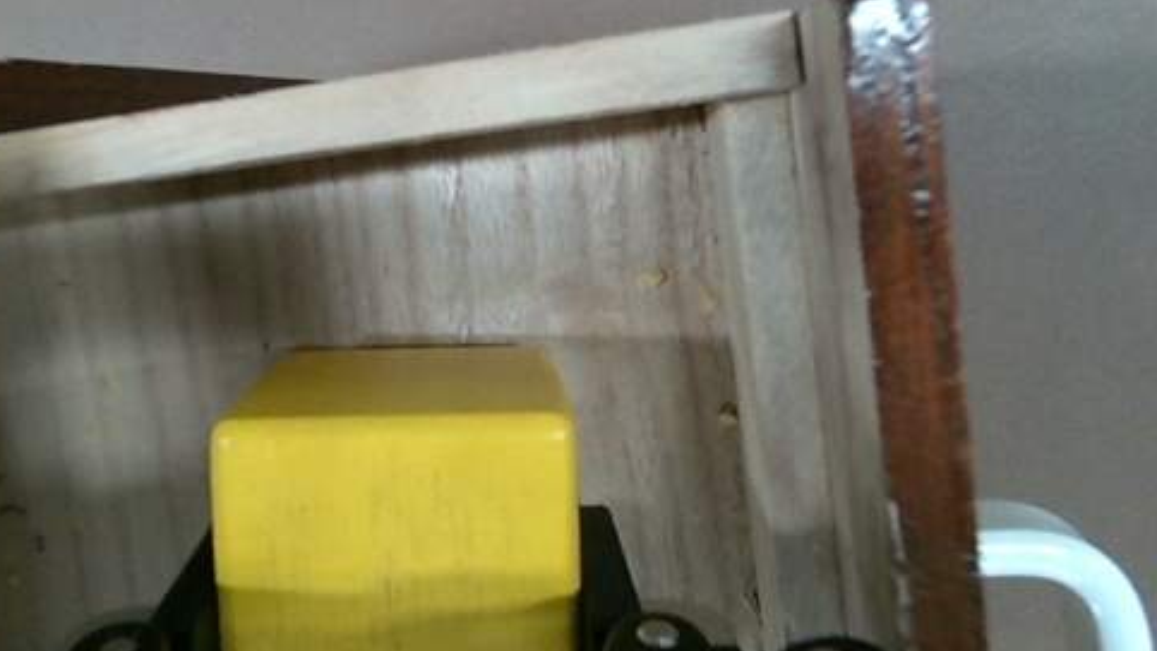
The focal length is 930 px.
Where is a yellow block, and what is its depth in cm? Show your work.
Pixel: (397, 508)
Endpoints: (216, 563), (576, 555)
Size in the image = √((576 - 216)² + (563 - 555)²) = 360 px
Real size ≈ 5.0 cm
Depth = focal length × real size / size in the image = 930 × 5.0 / 360 = 12.9 cm
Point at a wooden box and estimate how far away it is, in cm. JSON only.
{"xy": [699, 210], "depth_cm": 15.7}
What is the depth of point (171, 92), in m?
0.170
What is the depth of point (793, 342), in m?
0.131
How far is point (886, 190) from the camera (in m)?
0.108
